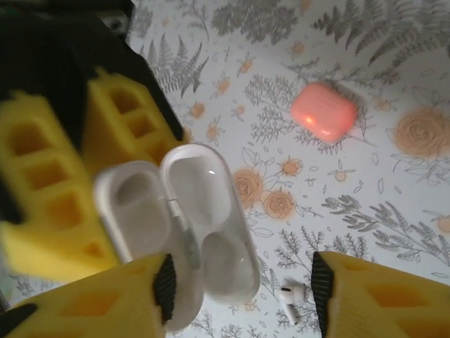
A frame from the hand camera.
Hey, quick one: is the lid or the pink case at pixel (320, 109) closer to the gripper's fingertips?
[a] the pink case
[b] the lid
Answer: [b] the lid
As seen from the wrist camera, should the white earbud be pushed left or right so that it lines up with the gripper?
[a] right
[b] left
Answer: [b] left
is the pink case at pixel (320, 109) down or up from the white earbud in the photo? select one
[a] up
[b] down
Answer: [a] up
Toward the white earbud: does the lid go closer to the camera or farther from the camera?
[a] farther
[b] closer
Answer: [a] farther
